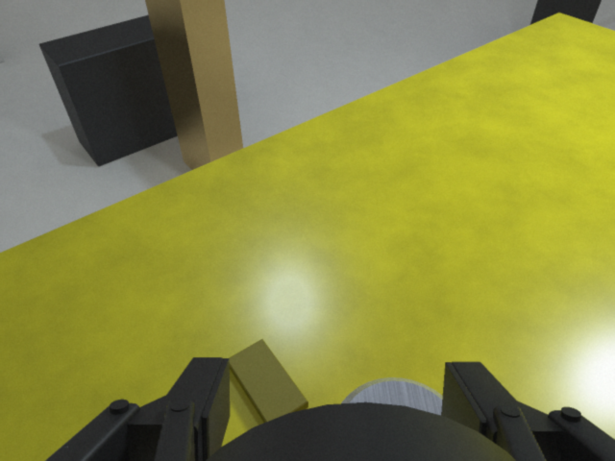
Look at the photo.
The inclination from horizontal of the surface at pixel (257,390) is 0 degrees.
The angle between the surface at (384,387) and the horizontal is 1 degree.
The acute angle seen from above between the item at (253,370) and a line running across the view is 55 degrees.
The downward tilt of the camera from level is 45 degrees.
